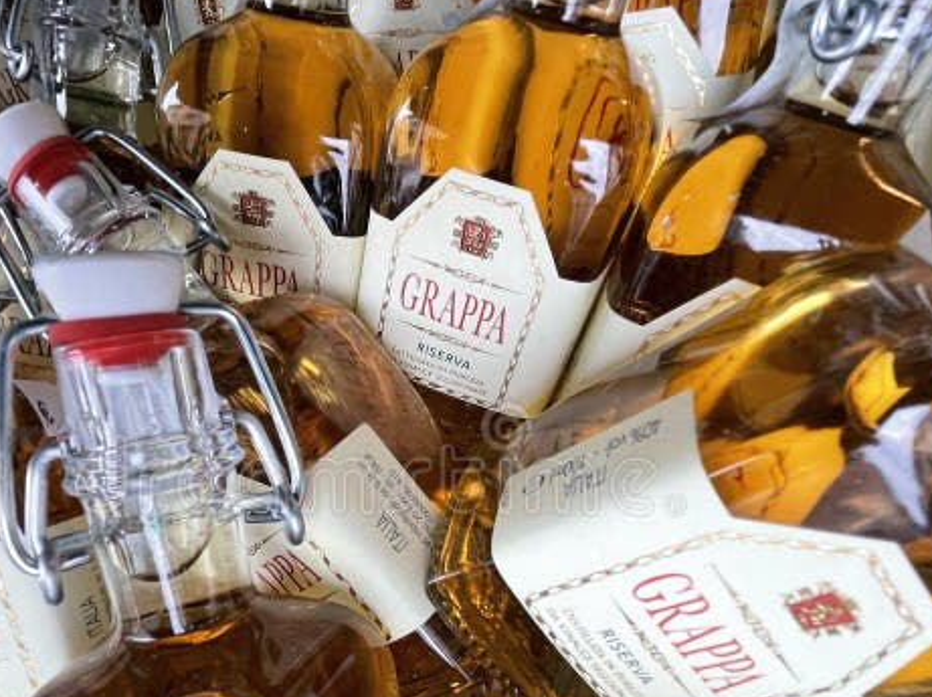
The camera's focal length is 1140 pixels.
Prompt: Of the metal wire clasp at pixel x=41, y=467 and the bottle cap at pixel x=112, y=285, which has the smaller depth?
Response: The bottle cap

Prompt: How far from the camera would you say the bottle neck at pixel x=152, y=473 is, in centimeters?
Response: About 16.2 cm

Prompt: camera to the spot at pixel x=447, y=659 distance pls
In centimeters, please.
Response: About 23.4 cm

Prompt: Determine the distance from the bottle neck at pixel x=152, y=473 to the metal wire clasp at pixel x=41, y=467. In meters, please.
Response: About 0.020 m

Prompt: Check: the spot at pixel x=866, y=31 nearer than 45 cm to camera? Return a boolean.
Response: True

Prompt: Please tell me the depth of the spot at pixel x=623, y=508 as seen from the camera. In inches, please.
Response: About 6.5 in

